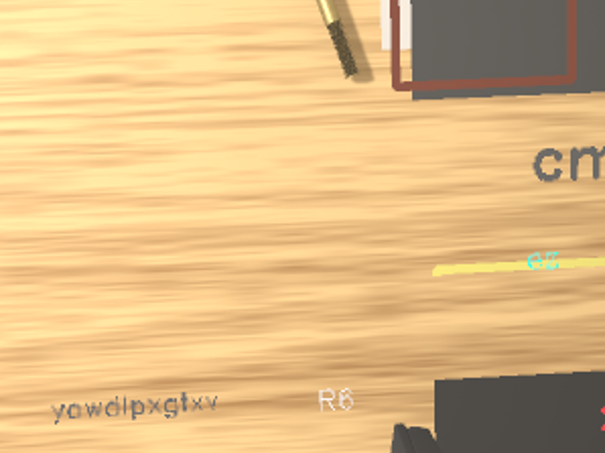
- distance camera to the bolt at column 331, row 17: 22.8 centimeters
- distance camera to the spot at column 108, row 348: 23.2 centimeters
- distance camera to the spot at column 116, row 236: 22.9 centimeters
